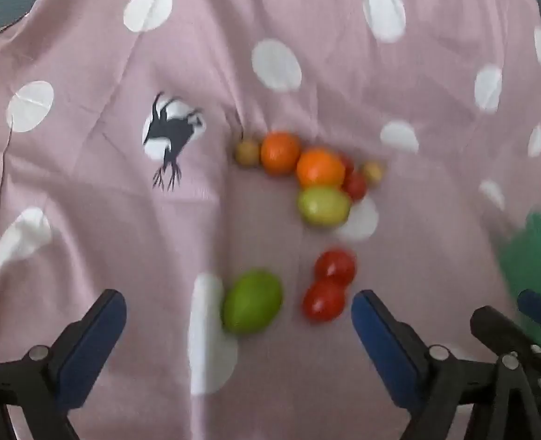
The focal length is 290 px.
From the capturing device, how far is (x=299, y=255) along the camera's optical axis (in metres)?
0.226

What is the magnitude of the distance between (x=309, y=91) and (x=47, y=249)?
0.312m

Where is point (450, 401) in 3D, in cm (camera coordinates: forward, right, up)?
(5.0, 4.6, -4.5)

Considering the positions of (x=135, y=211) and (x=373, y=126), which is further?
(x=373, y=126)

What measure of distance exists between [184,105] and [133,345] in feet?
0.719

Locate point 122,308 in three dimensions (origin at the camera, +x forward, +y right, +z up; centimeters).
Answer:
(9.7, -5.6, -3.5)

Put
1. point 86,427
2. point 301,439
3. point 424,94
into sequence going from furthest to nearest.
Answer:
point 424,94
point 301,439
point 86,427

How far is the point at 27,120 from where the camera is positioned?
0.738ft

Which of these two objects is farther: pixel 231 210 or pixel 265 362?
pixel 231 210

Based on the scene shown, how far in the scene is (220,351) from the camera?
15.1 centimetres

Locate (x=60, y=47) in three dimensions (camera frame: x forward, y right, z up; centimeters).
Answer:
(23.6, -25.6, 21.7)

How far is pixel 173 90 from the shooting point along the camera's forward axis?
0.263 m

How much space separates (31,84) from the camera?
0.227 m

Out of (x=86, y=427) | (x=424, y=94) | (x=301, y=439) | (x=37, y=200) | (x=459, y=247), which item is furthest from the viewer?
(x=424, y=94)

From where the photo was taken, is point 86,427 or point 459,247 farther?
point 459,247

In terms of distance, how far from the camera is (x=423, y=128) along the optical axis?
1.178ft

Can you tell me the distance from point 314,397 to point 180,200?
17.2cm

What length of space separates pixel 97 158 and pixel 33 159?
79mm

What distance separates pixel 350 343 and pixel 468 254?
0.173 meters

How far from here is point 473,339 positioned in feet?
0.645

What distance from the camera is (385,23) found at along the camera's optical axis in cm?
26.8

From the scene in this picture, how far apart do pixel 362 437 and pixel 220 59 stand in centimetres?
34.2

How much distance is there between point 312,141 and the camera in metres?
0.287
